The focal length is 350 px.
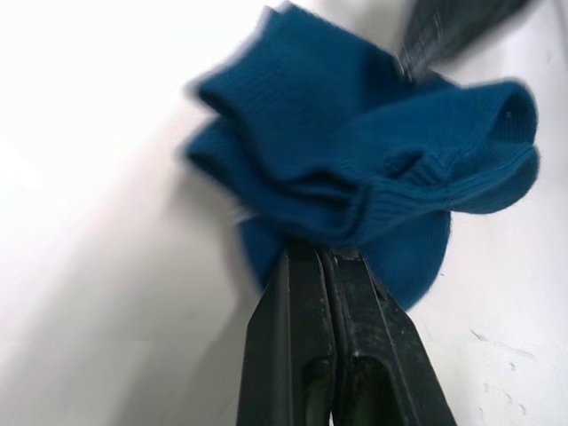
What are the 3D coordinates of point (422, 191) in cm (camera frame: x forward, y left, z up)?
(8.3, -3.3, 0.5)

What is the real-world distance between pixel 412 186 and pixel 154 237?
0.249 feet

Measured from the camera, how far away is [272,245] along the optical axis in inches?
3.27

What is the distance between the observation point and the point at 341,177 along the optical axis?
0.079 m

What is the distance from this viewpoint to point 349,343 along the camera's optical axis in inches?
2.31

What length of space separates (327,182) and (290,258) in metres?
0.020

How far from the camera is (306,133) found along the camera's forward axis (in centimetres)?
8.8

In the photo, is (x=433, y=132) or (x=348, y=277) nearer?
(x=348, y=277)

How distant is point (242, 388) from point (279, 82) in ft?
0.224

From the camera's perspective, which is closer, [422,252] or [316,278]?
[316,278]

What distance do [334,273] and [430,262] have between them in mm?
46

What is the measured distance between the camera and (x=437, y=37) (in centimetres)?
10.7

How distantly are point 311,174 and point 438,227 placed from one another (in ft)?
0.148

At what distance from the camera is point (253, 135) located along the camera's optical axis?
0.261 ft

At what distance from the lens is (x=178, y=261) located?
10.7 centimetres

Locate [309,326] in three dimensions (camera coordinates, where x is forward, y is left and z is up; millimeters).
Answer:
(60, -4, -20)

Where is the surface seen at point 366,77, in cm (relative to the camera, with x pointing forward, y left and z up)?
(10.7, -2.6, 4.2)

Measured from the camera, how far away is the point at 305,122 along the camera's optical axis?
0.089 metres

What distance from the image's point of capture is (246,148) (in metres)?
0.080
